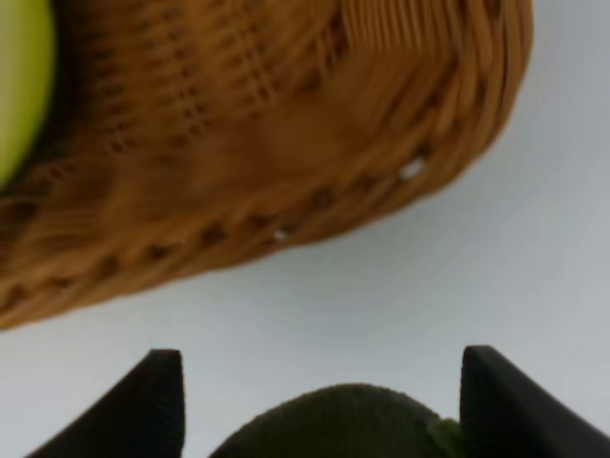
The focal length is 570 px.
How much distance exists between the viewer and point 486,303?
20.0 centimetres

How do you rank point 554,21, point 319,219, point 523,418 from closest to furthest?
point 523,418 → point 319,219 → point 554,21

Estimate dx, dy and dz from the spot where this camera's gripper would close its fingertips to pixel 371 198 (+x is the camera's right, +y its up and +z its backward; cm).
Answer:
(1.3, 3.9, -3.0)

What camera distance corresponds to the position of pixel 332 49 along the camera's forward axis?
0.181 meters

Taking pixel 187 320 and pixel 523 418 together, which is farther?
pixel 187 320

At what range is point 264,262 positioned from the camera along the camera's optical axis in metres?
0.198

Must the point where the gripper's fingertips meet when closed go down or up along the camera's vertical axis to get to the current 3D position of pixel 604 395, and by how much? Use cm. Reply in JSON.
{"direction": "down", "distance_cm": 2.7}

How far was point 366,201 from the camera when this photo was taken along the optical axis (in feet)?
0.491

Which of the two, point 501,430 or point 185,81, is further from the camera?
point 185,81

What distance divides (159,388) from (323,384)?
114mm

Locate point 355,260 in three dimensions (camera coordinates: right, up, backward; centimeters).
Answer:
(1.8, -0.9, -19.8)

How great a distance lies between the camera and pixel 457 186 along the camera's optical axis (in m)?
0.191

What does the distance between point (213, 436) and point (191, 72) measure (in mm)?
129

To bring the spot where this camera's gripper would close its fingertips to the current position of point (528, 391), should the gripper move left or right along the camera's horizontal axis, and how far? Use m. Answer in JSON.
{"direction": "right", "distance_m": 0.033}

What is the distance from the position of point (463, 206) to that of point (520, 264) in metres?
0.029

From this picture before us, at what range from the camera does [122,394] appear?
97 millimetres

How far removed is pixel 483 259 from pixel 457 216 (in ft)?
0.058

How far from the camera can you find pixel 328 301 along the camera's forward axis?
201 millimetres

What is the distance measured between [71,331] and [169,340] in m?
0.035

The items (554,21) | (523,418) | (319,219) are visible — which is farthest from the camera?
(554,21)

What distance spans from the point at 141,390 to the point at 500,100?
0.114 meters

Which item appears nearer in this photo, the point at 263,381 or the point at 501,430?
the point at 501,430

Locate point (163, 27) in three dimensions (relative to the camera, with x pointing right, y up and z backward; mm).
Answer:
(-44, 64, -181)

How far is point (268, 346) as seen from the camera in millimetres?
205

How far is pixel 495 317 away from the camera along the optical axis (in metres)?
0.201

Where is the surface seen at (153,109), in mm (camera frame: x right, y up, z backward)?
(-48, 40, -187)

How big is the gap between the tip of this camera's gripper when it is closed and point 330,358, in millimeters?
87
